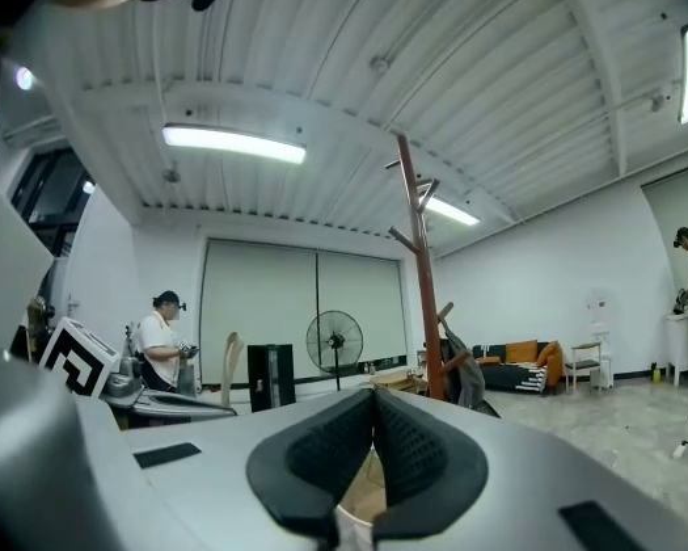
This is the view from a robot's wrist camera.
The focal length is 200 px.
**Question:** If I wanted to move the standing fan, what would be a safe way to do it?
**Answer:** Switch it off, then lift by the pole.

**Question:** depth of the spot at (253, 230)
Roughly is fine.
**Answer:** 339 centimetres

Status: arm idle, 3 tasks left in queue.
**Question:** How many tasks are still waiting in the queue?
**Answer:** 3 tasks

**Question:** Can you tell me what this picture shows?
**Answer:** A wide-angle view from a gripper in a white room with a corrugated ceiling, showing a wooden coat stand, a large fan, a sofa with orange cushions and a person in a cap standing on the left.

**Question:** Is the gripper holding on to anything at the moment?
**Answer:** No, it doesn't appear to hold anything.

